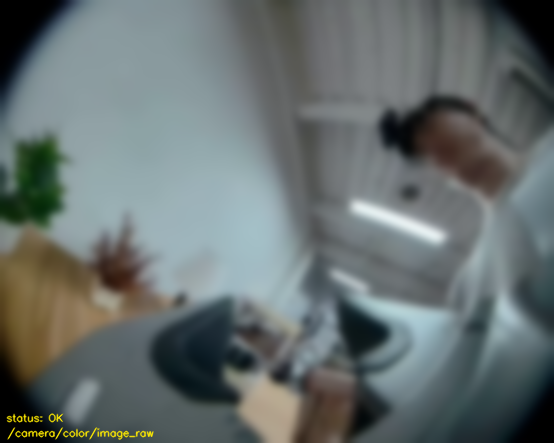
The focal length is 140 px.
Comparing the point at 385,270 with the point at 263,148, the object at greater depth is the point at 385,270.
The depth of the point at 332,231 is 3.2m.
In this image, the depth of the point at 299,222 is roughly 2.8m.
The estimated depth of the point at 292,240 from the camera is 2.7m.
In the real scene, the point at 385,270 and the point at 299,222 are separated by 2.6m, point to point.
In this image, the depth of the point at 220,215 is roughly 1.2m.
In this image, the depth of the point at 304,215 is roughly 2.7m.
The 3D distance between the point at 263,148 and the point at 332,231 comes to 2.6m.
